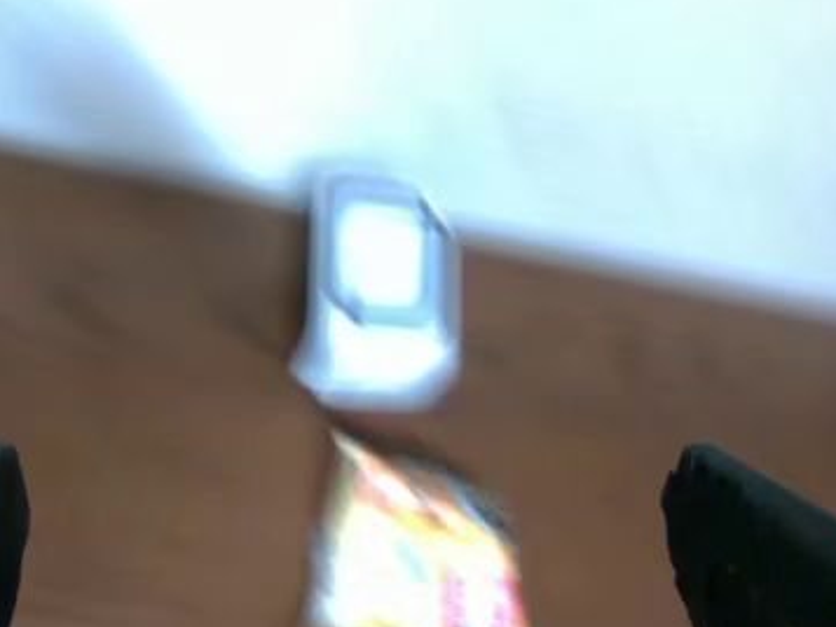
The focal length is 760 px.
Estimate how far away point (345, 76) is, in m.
0.46
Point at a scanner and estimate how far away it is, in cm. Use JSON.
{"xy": [380, 279], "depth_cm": 49.3}
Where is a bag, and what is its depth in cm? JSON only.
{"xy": [422, 550], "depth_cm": 44.1}
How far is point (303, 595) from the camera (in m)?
0.44
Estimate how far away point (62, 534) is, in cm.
40.9
